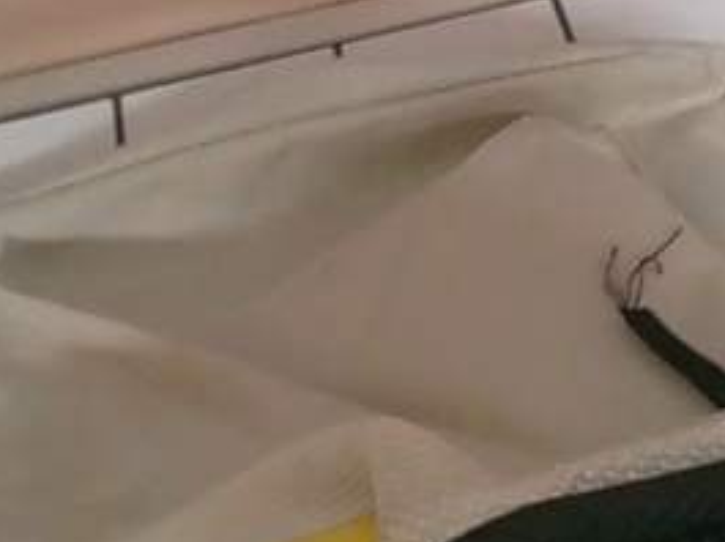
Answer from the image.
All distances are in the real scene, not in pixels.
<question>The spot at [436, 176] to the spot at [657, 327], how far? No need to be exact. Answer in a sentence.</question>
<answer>The spot at [436, 176] and the spot at [657, 327] sit about 0.10 m from each other.</answer>
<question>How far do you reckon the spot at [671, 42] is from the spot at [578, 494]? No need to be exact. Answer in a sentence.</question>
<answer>The direct distance between the spot at [671, 42] and the spot at [578, 494] works out to 0.38 m.</answer>
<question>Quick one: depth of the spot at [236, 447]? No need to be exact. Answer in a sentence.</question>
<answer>Along the camera's viewing axis, the spot at [236, 447] is 0.36 m out.</answer>
